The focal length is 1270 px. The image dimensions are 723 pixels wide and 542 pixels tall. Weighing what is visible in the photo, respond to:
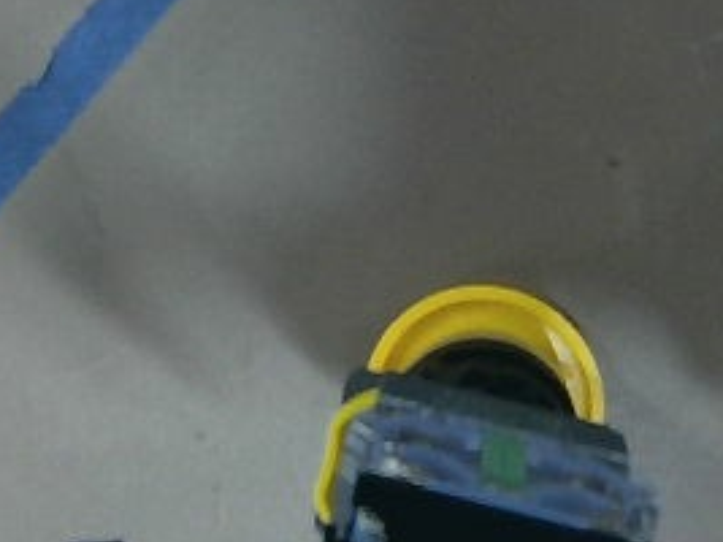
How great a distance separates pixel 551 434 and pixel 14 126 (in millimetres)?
102

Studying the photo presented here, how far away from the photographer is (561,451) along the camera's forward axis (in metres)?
0.163

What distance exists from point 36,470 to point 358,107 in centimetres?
8.6

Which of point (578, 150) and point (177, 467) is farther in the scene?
point (177, 467)

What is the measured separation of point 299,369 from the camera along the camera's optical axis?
21.4 centimetres

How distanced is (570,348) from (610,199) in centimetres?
2.4

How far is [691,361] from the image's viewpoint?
205mm

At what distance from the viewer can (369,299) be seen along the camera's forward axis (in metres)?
0.209

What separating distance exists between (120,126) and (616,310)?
8.5 cm

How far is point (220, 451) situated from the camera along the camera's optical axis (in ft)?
0.722

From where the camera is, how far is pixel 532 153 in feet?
0.652

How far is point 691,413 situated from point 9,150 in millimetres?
119

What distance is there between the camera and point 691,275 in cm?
20.1

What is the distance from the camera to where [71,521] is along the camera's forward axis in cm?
22.8

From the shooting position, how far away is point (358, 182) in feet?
0.668

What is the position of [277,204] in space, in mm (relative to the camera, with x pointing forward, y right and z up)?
(206, -14, 11)

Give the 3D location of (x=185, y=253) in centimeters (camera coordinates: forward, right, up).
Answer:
(21.1, -2.9, 0.3)

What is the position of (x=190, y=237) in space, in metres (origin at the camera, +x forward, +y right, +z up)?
(0.210, -0.028, 0.006)

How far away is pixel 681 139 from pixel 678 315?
0.093 feet

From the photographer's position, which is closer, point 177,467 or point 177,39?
point 177,39
